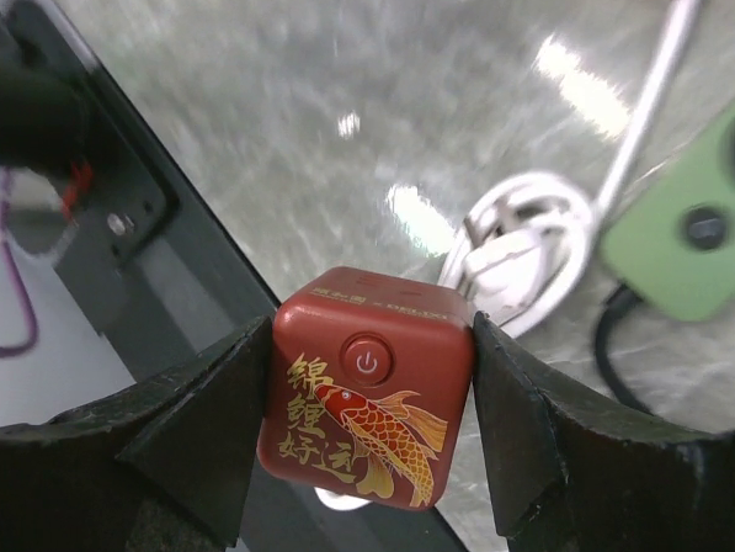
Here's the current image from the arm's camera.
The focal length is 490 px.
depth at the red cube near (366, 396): 5 inches
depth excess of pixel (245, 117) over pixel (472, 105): 2 inches
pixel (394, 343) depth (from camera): 5 inches
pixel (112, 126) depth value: 12 inches
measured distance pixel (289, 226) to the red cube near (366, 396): 6 inches
